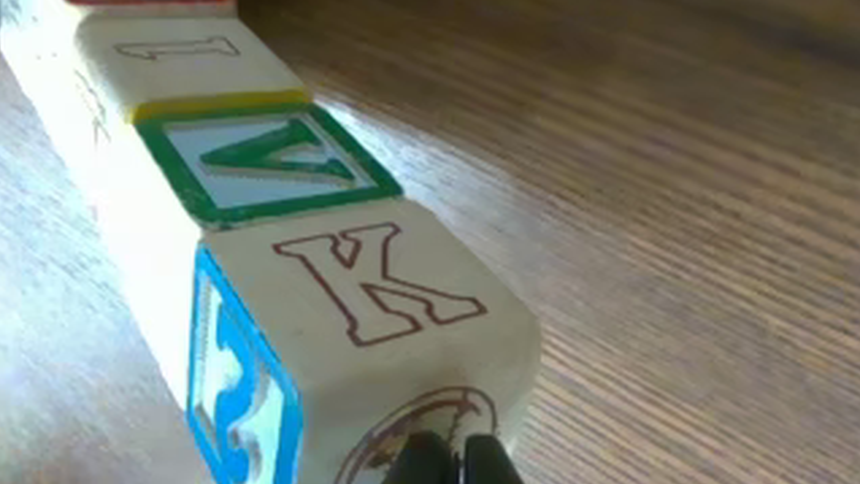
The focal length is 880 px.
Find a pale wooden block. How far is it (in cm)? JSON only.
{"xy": [361, 331], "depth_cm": 9.4}
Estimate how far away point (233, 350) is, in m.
0.097
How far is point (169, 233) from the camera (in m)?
0.113
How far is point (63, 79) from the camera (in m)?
0.155
